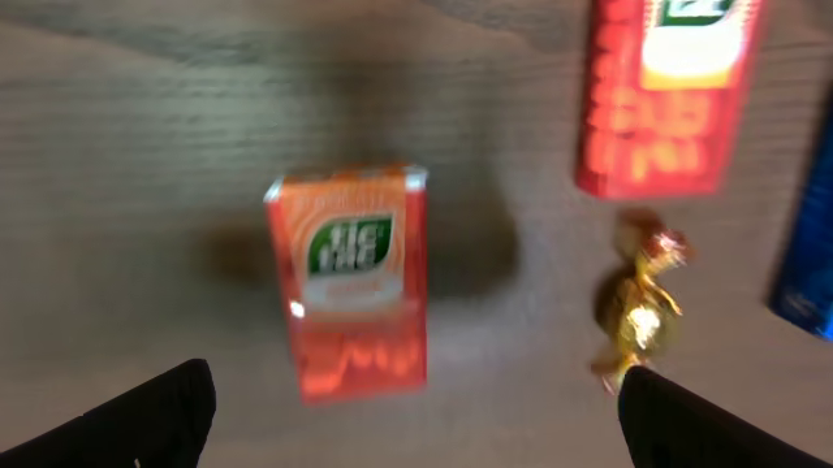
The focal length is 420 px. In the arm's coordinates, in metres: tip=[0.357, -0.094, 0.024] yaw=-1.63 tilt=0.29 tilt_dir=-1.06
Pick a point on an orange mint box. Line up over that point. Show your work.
Orange mint box: at (348, 272)
Going straight down, the gripper lands at: (395, 344)
Error right in the picture: about -0.012 m
Error up in the picture: about 0.022 m
Picture right, in the arm's axes = (cos(yaw), sin(yaw)) = (cos(-1.63), sin(-1.63)) = (-0.059, -0.998)
Picture up, in the arm's axes = (-sin(yaw), cos(yaw)) = (0.998, -0.059)
Move = error right * picture right + error up * picture up = -0.012 * (-0.059, -0.998) + 0.022 * (0.998, -0.059) = (0.023, 0.011) m
New position = tip + move = (0.357, -0.094) + (0.023, 0.011) = (0.380, -0.083) m
Length of the move = sqrt(0.023^2 + 0.011^2) = 0.025 m
Lined up already (within 0.02 m)? 0.025 >= 0.02, so no
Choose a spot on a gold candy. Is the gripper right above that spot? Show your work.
Gold candy: at (639, 306)
Going straight down, the gripper lands at: (395, 344)
Error right in the picture: about 0.079 m
Error up in the picture: about 0.001 m
Picture right, in the arm's axes = (cos(yaw), sin(yaw)) = (cos(-1.63), sin(-1.63)) = (-0.059, -0.998)
Picture up, in the arm's axes = (-sin(yaw), cos(yaw)) = (0.998, -0.059)
Move = error right * picture right + error up * picture up = 0.079 * (-0.059, -0.998) + 0.001 * (0.998, -0.059) = (-0.004, -0.079) m
New position = tip + move = (0.357, -0.094) + (-0.004, -0.079) = (0.353, -0.173) m
Length of the move = sqrt((-0.004)^2 + (-0.079)^2) = 0.079 m
Lined up (within 0.02 m)? 0.079 >= 0.02, so no
